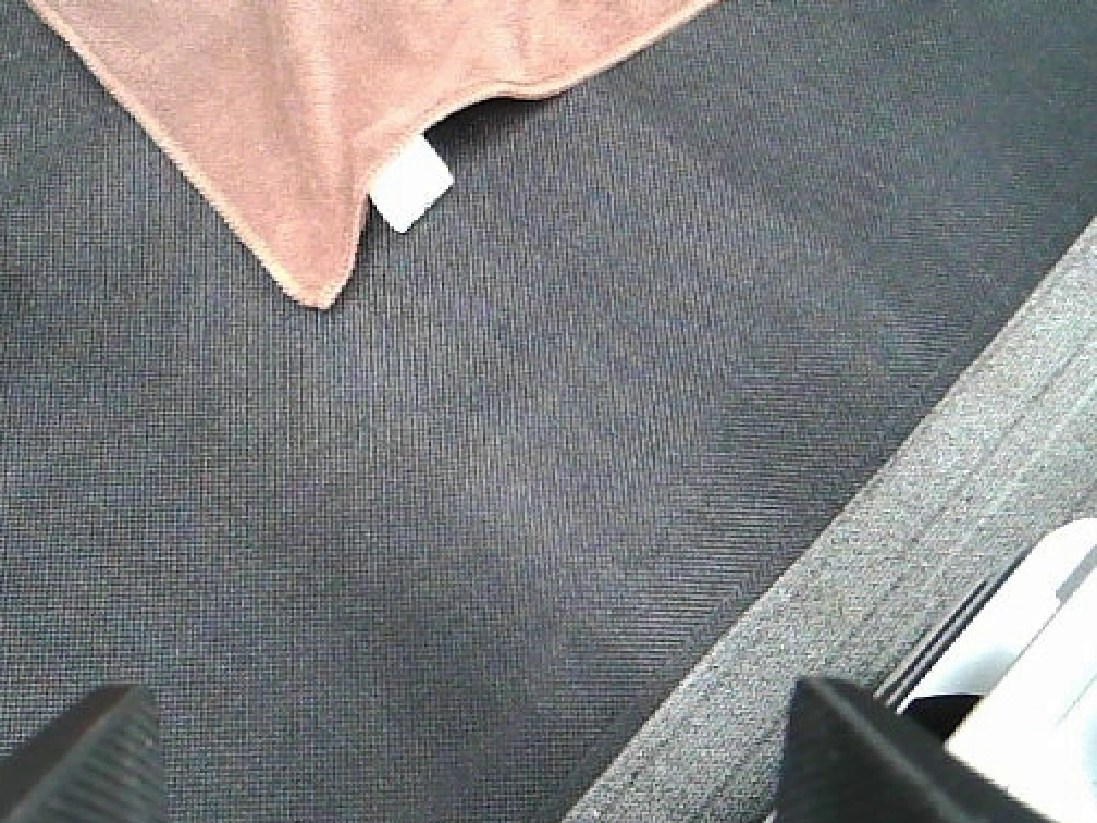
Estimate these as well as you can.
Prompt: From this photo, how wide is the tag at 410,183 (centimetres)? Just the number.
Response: 2.9

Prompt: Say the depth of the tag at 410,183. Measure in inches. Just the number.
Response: 14.8

